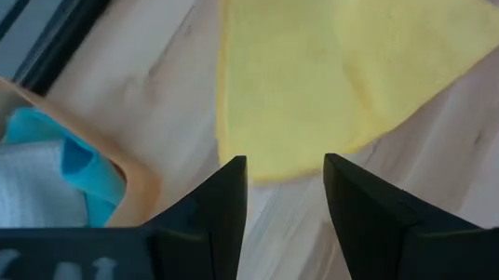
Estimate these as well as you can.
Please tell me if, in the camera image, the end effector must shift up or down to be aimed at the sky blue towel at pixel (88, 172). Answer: down
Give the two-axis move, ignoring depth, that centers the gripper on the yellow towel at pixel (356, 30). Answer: 82mm to the right, 35mm up
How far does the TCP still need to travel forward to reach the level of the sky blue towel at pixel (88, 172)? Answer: 98mm
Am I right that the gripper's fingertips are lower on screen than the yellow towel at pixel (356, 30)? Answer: yes
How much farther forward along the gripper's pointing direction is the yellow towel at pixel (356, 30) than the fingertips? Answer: 195mm
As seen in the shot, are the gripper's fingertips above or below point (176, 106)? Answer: below
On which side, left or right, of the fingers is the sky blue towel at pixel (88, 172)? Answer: left
